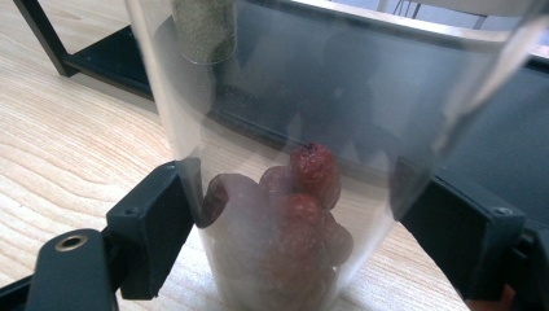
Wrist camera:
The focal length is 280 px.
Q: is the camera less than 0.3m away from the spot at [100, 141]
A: Yes.
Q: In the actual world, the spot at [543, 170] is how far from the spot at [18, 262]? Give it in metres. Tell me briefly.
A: Roughly 0.284m in a straight line.
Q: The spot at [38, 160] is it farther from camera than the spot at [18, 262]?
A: Yes.
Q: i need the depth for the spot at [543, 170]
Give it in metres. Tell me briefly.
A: Somewhere near 0.167m.
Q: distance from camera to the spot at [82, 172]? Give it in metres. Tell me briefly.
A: 0.164m from the camera.
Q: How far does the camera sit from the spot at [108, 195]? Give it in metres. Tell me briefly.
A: The spot at [108, 195] sits about 0.155m away.
